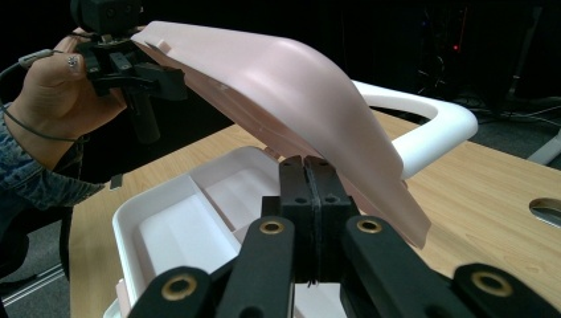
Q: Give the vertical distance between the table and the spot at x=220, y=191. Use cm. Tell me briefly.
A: Its height is 10.8 cm.
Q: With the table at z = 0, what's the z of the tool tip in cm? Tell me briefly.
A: The tips are 22.5 cm up.
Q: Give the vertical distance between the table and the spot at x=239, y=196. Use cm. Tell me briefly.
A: It's 10.8 cm up.
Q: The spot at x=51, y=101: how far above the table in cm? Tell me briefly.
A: Its height is 22.3 cm.
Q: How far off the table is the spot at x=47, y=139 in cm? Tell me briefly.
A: It's 18.8 cm up.
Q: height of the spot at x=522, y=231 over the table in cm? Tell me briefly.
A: It's 0.0 cm up.
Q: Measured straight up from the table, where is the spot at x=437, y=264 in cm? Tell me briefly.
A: It's 0.0 cm up.
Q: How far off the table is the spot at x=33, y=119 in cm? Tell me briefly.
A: It's 21.0 cm up.
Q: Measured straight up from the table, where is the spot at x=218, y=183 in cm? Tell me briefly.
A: It's 10.9 cm up.
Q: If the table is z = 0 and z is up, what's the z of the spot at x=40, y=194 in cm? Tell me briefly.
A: It's 13.9 cm up.
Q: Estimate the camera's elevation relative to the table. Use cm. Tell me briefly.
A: The camera is at 29.5 cm.
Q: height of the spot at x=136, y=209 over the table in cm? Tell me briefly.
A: Its height is 12.4 cm.
